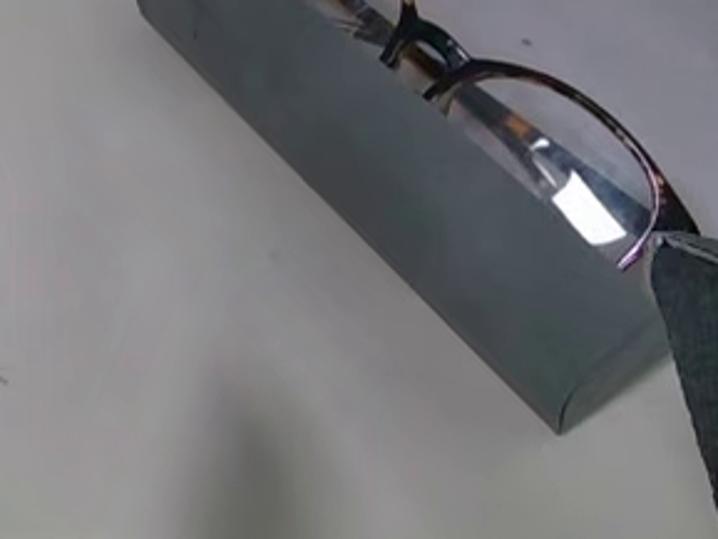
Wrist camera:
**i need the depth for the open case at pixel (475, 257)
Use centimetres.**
Depth: 18.3 centimetres.

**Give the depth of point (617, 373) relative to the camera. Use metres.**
I'd estimate 0.177 metres.

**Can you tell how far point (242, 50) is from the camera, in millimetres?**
It's 219 millimetres away.

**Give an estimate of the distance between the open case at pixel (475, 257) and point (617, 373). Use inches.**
It comes to 1.2 inches.

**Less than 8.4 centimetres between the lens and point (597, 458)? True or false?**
False

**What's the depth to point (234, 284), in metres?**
Somewhere near 0.198 metres.

